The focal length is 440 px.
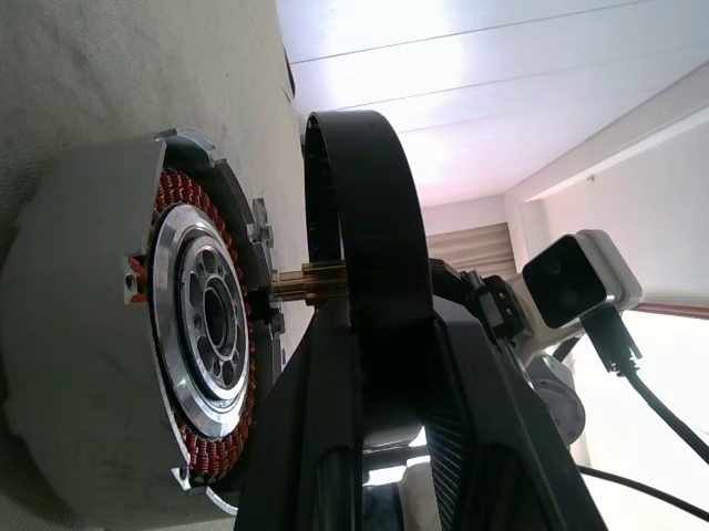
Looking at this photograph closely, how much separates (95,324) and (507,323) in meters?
0.193

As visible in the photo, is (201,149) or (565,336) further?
(565,336)

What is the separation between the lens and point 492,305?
0.230 meters

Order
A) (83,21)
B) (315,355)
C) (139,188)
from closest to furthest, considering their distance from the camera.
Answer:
(315,355), (139,188), (83,21)

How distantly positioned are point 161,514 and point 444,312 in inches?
3.22

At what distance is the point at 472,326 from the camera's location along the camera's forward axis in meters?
0.075

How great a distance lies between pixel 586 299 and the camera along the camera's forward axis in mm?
213

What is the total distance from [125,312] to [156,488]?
1.60 inches

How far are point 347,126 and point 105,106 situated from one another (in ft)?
0.339

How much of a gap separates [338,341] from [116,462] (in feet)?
0.192

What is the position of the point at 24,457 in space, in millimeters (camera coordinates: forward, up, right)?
(91, -40, -70)

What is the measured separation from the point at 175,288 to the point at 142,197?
0.092ft

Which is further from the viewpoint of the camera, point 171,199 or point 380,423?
point 171,199

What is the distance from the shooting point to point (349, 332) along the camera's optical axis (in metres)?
0.075

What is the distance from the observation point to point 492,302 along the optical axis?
231 mm

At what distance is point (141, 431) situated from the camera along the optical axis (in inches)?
3.53

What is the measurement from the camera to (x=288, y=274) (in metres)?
0.115

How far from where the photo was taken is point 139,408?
3.48 inches

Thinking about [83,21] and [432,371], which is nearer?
[432,371]

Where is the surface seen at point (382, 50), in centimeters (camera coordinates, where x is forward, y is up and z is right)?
(101.0, 50.5, 6.3)

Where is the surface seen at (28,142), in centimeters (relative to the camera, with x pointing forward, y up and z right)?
(10.6, 3.1, -8.1)

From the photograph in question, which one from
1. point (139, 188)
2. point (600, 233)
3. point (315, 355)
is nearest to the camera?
point (315, 355)

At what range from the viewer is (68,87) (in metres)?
0.127
